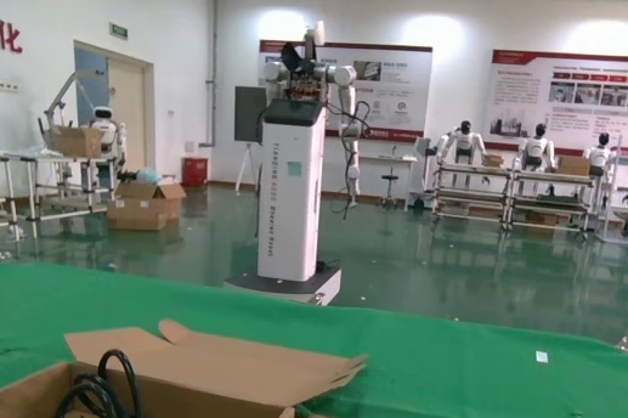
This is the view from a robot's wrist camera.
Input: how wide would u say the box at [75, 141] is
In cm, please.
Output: 28.4 cm
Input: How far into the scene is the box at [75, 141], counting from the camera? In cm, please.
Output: 463.5 cm
